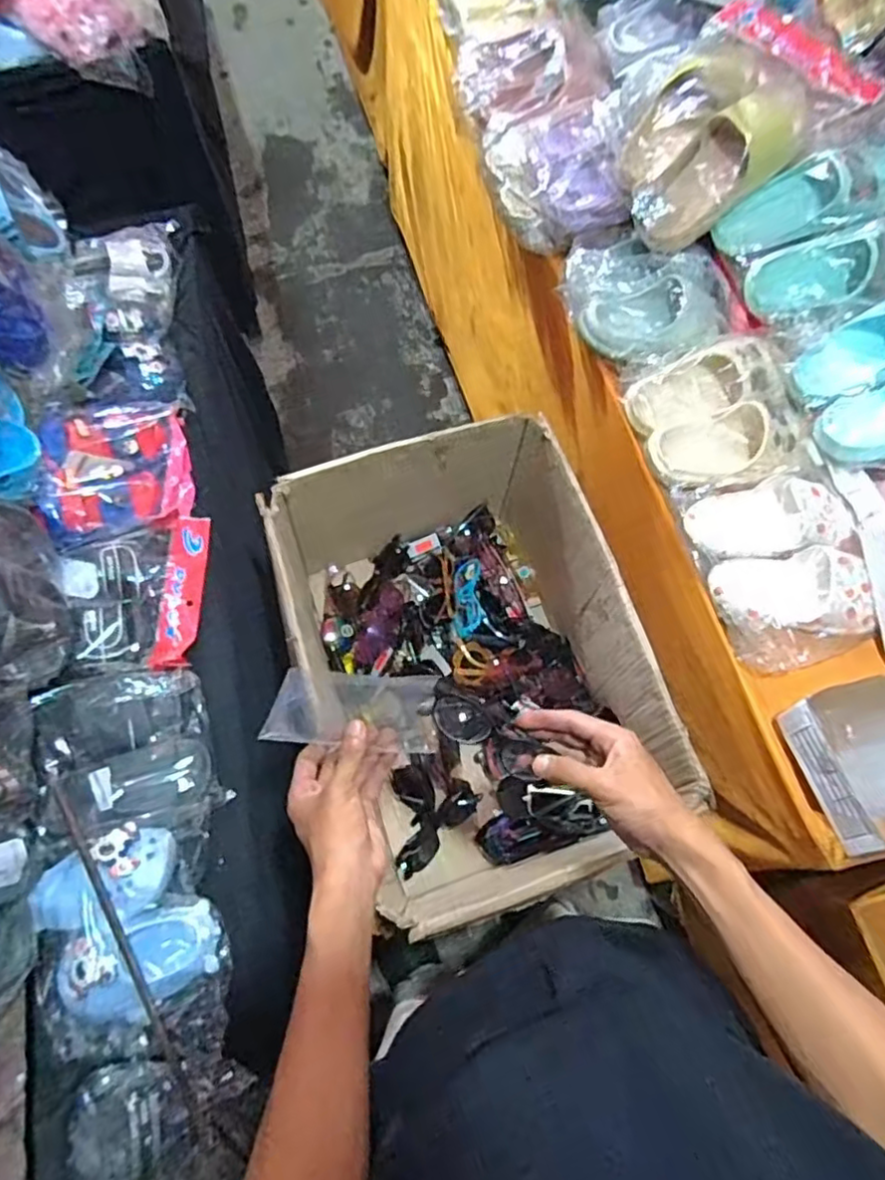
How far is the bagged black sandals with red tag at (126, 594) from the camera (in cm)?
74.9
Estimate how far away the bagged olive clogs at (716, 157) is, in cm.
87.9
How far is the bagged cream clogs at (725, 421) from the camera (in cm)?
84.5
